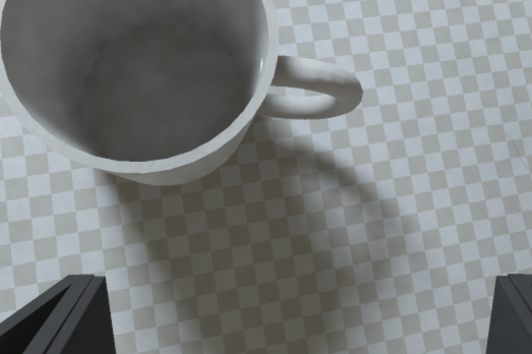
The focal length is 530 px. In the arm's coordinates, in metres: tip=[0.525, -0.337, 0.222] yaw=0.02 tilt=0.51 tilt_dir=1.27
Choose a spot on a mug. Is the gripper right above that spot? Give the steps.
Mug: pixel (146, 45)
Spot straight below the gripper: (242, 245)
Offset right in the picture ≈ -0.044 m
Offset up in the picture ≈ 0.090 m
Picture right, in the arm's axes = (cos(yaw), sin(yaw)) = (cos(0.02), sin(0.02)) = (1.000, 0.020)
Picture up, in the arm's axes = (-sin(yaw), cos(yaw)) = (-0.020, 1.000)
Move = offset right × picture right + offset up × picture up = -0.044 × (1.000, 0.020) + 0.090 × (-0.020, 1.000) = (-0.046, 0.089) m
New position = tip + move = (0.525, -0.337) + (-0.046, 0.089) = (0.479, -0.248) m
Distance to move = √((-0.046)² + 0.089²) = 0.100 m
Lined up (within 0.02 m)? 0.100 ≥ 0.02, so no
